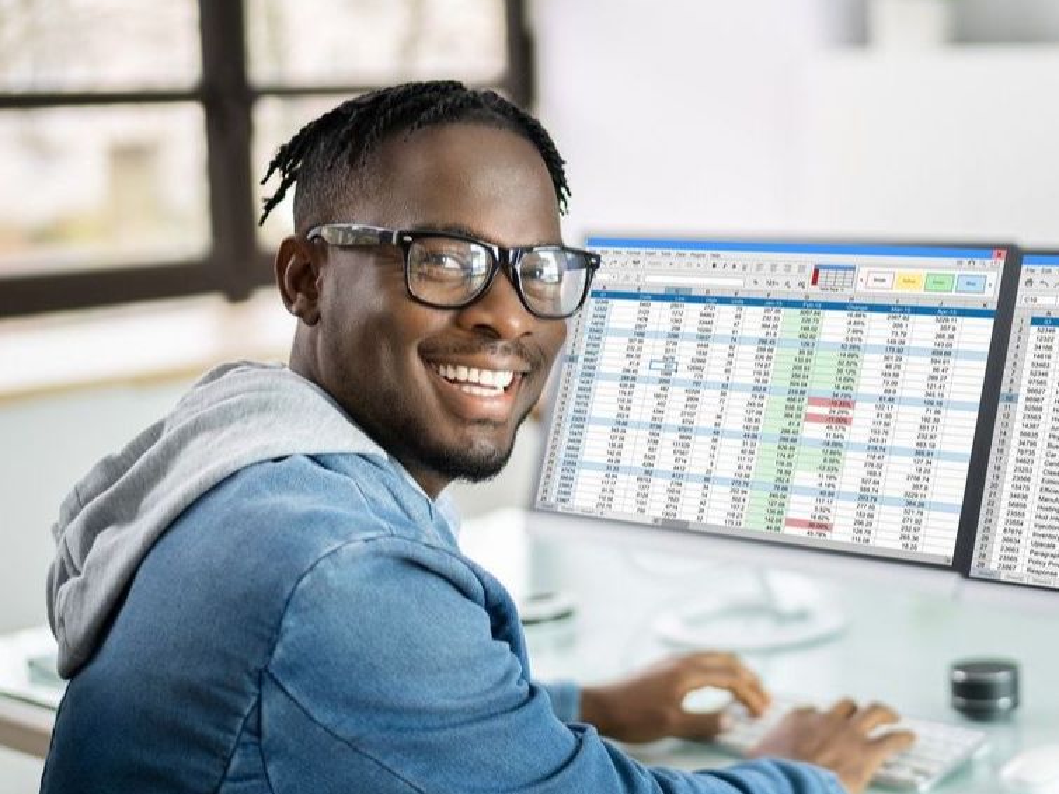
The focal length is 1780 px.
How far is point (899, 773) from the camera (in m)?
1.642
